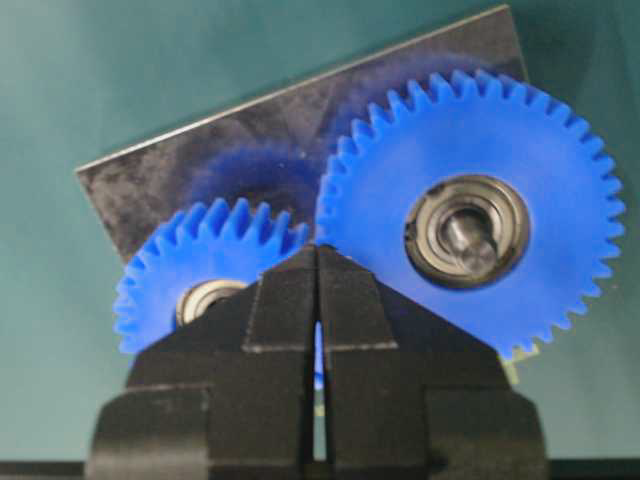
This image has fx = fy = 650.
- larger gear in frame: Yes
